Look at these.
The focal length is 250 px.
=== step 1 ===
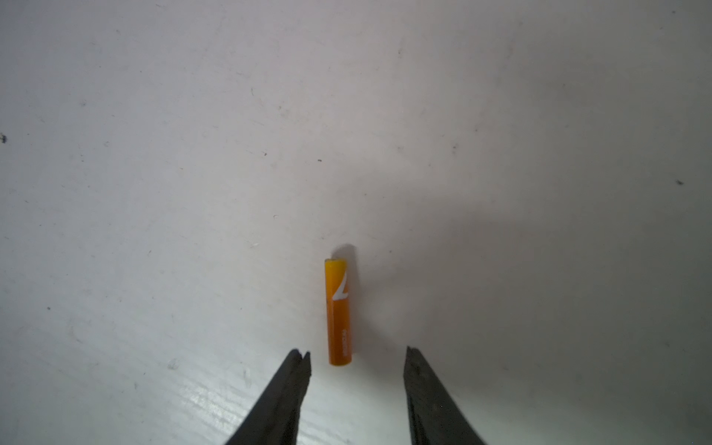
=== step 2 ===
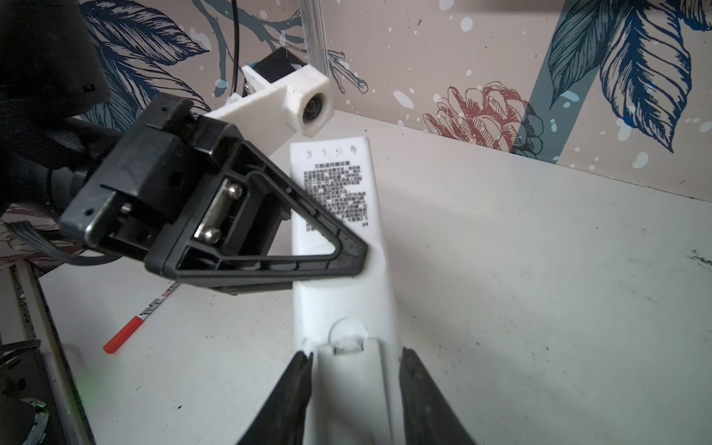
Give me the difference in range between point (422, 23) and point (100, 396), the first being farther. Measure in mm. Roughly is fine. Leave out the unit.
276
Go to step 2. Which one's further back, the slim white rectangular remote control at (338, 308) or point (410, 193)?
point (410, 193)
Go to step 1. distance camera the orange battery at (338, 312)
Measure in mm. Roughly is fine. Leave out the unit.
112
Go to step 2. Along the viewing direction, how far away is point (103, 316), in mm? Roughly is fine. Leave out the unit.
333
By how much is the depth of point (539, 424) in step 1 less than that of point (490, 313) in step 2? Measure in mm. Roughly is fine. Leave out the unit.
189
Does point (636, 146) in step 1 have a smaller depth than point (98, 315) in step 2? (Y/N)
Y
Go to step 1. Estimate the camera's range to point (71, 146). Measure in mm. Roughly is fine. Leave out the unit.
137
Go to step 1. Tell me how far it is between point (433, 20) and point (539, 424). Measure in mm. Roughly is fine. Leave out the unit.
191
